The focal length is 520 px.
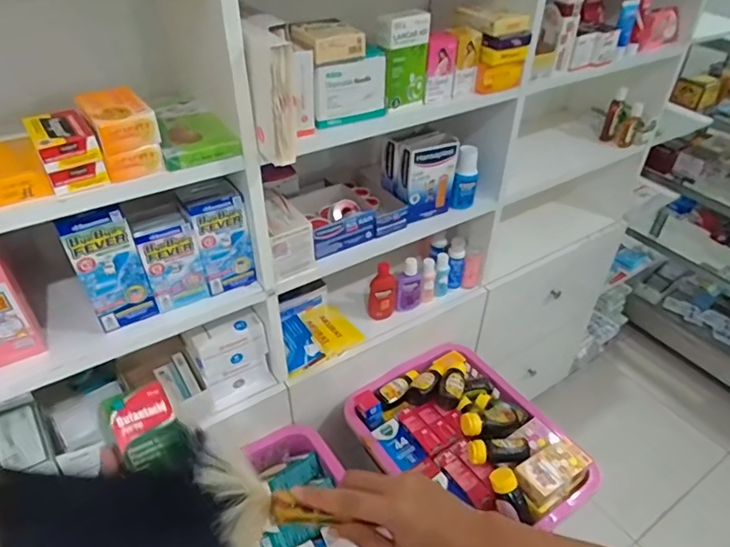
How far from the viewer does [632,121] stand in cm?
118.2

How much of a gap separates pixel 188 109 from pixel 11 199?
0.244 meters

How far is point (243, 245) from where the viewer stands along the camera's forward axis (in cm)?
74.7

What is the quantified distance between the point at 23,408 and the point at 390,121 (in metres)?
0.691

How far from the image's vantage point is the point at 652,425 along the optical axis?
1.714 m

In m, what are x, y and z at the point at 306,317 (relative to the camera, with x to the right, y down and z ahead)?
(-0.115, 0.089, 1.038)

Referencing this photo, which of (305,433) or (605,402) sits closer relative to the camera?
(305,433)

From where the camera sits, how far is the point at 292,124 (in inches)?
24.07

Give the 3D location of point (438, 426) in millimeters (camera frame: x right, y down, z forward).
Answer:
(140, 288, 951)

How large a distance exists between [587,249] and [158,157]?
4.138 ft

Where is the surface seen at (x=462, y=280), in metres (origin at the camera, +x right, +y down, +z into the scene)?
(0.212, 0.015, 1.101)

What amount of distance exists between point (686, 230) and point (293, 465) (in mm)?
1764

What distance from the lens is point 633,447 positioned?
1.696 metres

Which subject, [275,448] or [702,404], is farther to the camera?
[702,404]

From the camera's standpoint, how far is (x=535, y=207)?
141.6 cm

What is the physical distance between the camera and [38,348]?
0.662m

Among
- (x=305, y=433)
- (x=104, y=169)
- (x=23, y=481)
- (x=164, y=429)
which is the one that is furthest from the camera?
(x=305, y=433)

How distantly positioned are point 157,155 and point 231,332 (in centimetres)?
33.2

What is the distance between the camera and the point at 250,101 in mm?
618

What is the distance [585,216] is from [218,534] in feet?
4.303

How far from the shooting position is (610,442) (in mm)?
1721

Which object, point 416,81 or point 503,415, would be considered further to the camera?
point 503,415

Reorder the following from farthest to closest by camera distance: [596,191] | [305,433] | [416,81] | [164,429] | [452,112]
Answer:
[596,191], [305,433], [452,112], [416,81], [164,429]
